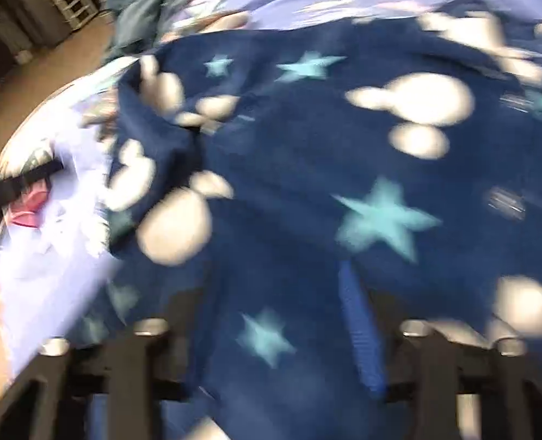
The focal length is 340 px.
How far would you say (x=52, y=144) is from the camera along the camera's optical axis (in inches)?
24.86

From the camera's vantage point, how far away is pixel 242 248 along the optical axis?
0.204 meters

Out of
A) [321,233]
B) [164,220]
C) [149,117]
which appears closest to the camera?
[321,233]

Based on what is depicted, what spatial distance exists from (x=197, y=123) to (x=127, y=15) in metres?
0.713

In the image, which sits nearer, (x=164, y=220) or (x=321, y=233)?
(x=321, y=233)

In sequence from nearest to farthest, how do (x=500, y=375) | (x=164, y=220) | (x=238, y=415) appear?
(x=500, y=375), (x=238, y=415), (x=164, y=220)

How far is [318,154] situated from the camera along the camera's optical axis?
0.221 metres

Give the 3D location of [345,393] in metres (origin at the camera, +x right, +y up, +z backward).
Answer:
(0.034, -0.083, -0.140)

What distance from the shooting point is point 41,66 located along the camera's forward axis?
312.7cm

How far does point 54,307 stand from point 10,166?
0.555m

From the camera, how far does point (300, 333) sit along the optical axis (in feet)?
0.540

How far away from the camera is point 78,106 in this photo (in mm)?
643

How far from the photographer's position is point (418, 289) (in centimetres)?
15.7

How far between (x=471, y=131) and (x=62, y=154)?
709mm

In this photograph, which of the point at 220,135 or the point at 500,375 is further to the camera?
the point at 220,135

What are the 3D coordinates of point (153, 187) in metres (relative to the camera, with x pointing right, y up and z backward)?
(-0.091, 0.024, -0.245)

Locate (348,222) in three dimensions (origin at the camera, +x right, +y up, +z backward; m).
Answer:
(0.045, -0.002, -0.192)

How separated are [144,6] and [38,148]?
0.442 meters

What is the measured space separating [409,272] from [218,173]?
0.150 m

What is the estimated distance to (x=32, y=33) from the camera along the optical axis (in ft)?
10.833

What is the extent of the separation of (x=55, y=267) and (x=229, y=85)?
40.3cm

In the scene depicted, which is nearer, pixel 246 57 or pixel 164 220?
pixel 164 220

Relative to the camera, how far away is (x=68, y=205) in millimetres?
513
